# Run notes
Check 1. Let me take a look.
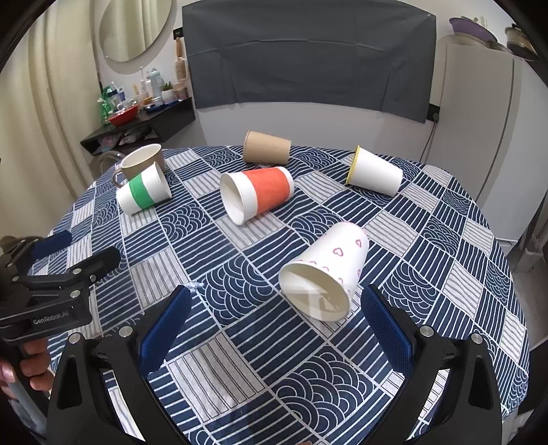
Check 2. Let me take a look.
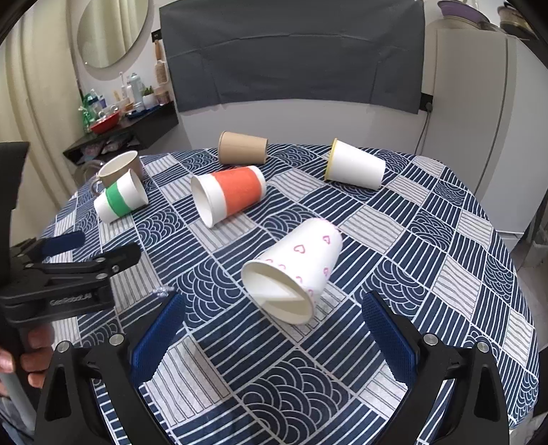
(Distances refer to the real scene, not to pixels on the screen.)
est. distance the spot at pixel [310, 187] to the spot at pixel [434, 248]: 0.220 metres.
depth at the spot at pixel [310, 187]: 0.358 metres.
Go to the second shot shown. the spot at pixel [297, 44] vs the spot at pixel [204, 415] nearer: The spot at pixel [204, 415].
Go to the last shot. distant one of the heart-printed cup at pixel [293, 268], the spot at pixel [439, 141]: The spot at pixel [439, 141].
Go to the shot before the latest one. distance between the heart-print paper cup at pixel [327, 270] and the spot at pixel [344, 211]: 0.181 metres.
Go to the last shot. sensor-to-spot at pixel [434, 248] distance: 0.244 metres.
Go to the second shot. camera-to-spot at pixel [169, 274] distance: 0.244 metres.
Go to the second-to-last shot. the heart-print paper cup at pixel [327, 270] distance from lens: 0.158 metres.
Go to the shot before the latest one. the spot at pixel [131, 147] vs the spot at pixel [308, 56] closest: The spot at pixel [308, 56].
